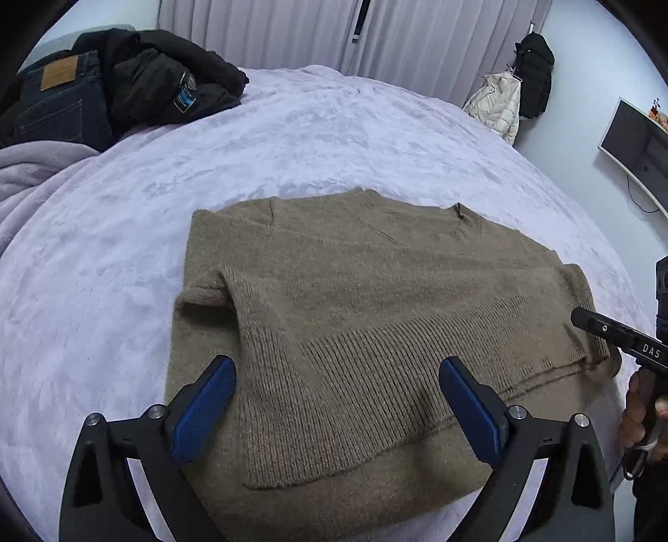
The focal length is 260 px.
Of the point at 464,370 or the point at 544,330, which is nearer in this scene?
the point at 464,370

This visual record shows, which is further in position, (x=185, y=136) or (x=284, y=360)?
(x=185, y=136)

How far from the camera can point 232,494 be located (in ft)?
0.274

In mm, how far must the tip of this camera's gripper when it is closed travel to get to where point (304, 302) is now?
39

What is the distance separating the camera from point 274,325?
12.7 cm

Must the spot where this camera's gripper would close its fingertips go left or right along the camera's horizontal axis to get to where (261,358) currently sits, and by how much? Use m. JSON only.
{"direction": "left", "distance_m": 0.035}

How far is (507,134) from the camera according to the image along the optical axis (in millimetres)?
1224

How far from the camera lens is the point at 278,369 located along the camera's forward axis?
0.376ft

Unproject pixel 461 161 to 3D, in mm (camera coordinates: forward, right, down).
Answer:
(422, 247, -243)

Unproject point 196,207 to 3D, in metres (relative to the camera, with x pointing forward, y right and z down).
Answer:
(0.220, -0.139, -0.076)

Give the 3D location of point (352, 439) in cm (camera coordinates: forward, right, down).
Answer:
(10.5, 0.8, 7.2)

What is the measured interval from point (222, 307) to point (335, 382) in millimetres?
75

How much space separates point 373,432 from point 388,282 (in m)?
0.100

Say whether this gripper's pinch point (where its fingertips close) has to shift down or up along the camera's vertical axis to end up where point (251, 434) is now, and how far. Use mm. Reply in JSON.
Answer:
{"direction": "down", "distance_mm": 34}

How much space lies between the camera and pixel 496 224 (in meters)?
0.289

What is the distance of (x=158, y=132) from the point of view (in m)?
0.344

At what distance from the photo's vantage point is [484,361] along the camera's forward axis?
138mm

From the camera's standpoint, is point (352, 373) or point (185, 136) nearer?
point (352, 373)

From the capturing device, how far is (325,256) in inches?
7.60

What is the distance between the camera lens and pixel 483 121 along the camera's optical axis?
4.382ft

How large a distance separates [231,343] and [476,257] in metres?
0.235

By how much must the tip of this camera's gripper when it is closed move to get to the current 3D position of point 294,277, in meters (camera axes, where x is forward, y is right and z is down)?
(0.044, -0.028, -0.040)

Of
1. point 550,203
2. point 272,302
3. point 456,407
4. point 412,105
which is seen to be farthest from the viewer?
point 412,105

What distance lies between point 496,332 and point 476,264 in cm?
9.0

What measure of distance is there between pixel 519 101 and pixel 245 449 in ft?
6.690

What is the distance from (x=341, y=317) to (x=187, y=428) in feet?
0.343

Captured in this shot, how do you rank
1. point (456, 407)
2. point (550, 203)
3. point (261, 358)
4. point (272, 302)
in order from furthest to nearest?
point (550, 203)
point (272, 302)
point (261, 358)
point (456, 407)
